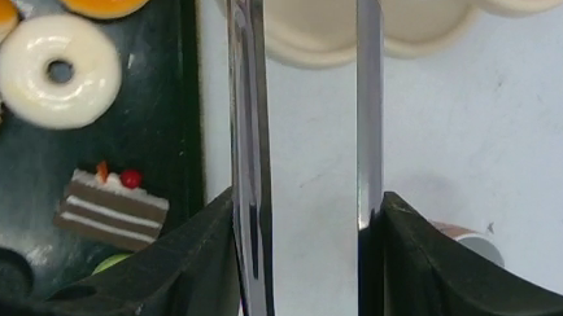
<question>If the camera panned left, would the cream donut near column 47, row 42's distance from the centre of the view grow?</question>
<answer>no</answer>
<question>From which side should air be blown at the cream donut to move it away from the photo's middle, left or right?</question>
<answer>right</answer>
